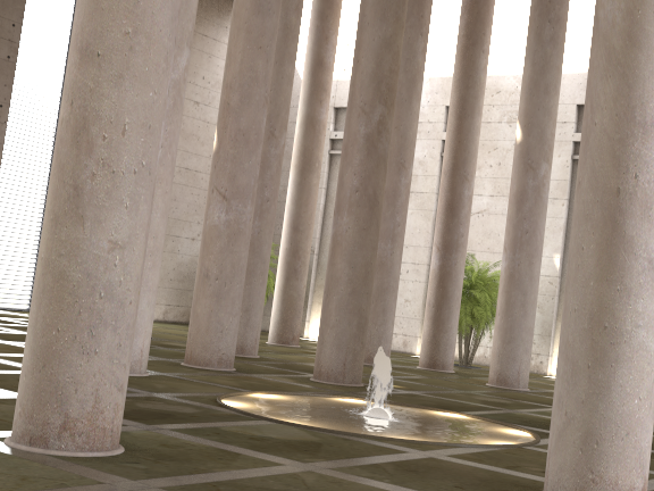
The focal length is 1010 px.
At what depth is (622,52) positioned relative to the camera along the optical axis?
7814 millimetres

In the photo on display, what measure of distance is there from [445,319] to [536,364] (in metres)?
5.12

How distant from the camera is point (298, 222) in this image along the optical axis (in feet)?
85.0

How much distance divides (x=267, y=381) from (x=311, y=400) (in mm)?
2128

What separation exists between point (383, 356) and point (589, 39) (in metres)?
17.4

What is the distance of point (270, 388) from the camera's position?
565 inches

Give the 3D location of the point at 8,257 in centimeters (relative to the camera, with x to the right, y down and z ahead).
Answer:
(-834, 30, 2696)

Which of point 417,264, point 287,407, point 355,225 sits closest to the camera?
point 287,407

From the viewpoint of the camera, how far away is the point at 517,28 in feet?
93.0

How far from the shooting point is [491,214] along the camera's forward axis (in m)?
28.2

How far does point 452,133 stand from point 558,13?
4.10m

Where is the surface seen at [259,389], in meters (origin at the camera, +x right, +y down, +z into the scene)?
(-0.92, 1.97, 14.00)

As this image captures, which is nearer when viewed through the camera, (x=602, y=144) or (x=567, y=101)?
(x=602, y=144)

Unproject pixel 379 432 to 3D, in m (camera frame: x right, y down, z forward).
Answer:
(0.57, 2.01, 10.88)

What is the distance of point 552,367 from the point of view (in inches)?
1054

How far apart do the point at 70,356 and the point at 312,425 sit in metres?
3.85

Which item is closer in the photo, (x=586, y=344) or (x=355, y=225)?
(x=586, y=344)

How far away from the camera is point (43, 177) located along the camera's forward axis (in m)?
27.6

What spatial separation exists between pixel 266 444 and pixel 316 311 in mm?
22676

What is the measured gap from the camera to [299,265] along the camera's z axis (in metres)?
25.9

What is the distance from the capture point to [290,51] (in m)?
20.4

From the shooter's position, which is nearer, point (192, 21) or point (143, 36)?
point (143, 36)

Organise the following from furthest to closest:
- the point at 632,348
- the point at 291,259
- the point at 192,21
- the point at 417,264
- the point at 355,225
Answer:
1. the point at 417,264
2. the point at 291,259
3. the point at 355,225
4. the point at 192,21
5. the point at 632,348
